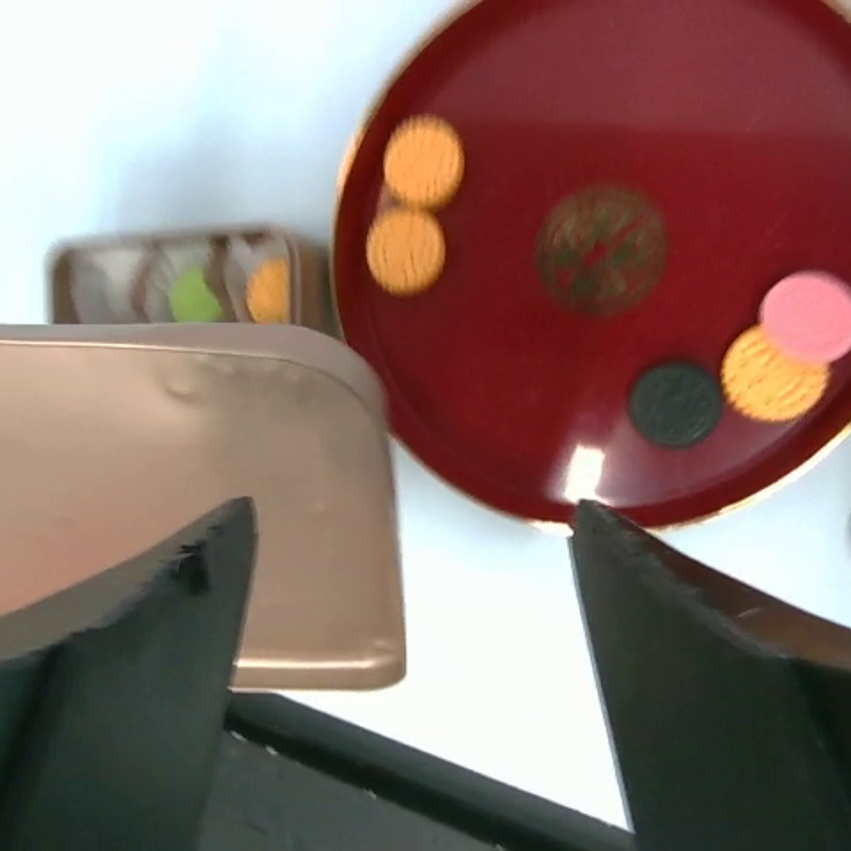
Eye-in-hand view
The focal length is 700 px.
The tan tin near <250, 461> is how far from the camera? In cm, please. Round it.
18cm.

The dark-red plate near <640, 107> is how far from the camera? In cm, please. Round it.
36cm.

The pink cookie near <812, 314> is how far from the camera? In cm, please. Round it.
33cm.

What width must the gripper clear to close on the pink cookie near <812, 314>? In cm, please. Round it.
5cm.

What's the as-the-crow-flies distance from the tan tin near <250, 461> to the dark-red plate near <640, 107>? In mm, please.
301mm.

